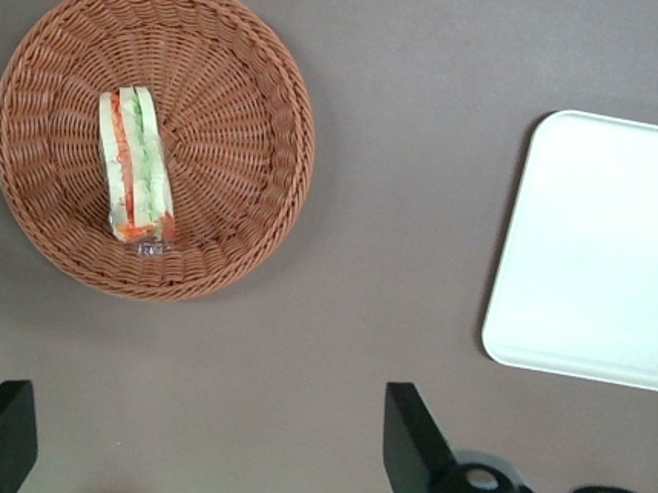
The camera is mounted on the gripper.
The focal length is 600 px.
(1) Should the jaws be shifted right to match up with the sandwich? Return a boolean.
Solution: False
(2) How far back from the lens is the basket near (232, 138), in metres?
Solution: Around 0.575 m.
(3) Teleop check: in the wrist view, should I jog up or down to line up with the basket, and how far, in metres?
Solution: 0.042 m up.
(4) From the wrist camera's point of view, how high or low is the sandwich relative to the gripper's aim, in metres?
Solution: 0.024 m up.
